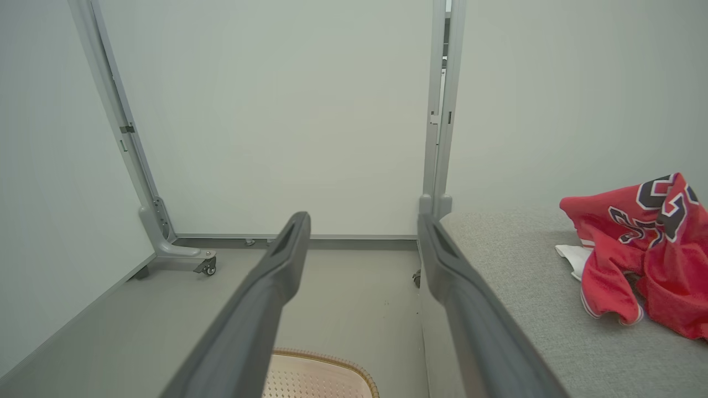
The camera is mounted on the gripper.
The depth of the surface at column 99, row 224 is 28.5 in.
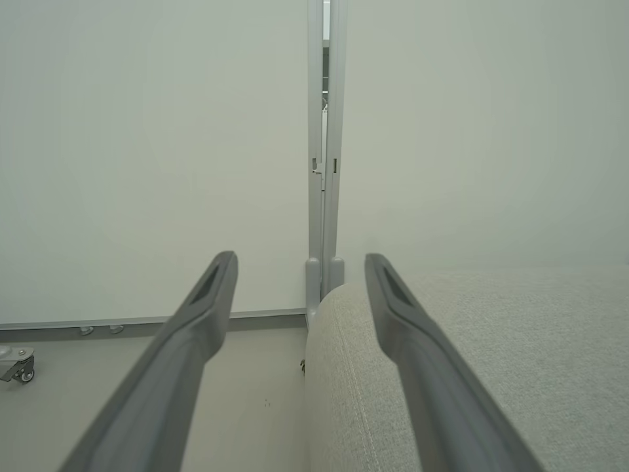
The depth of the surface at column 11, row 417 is 24.7 in.
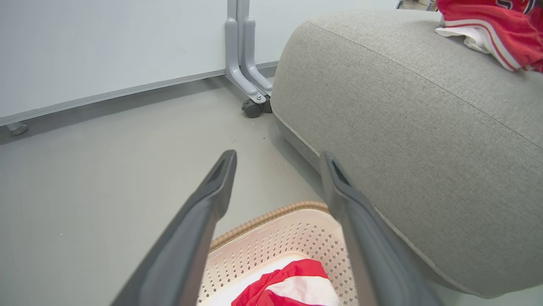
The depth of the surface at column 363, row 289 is 2.3 in.
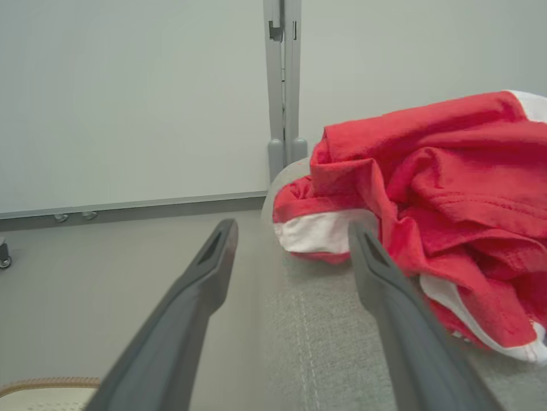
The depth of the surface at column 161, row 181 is 30.7 in.
